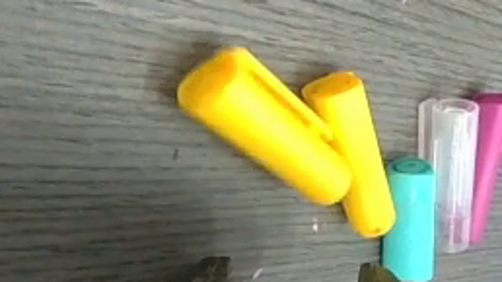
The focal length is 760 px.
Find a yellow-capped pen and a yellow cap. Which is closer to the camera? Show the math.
Yellow-capped pen: at (335, 98), depth: about 14.9 cm
Yellow cap: at (232, 94), depth: about 12.4 cm
Depths: 12.4 < 14.9
Answer: yellow cap
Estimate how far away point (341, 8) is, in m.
0.158
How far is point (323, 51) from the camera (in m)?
0.158
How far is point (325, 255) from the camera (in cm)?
17.8
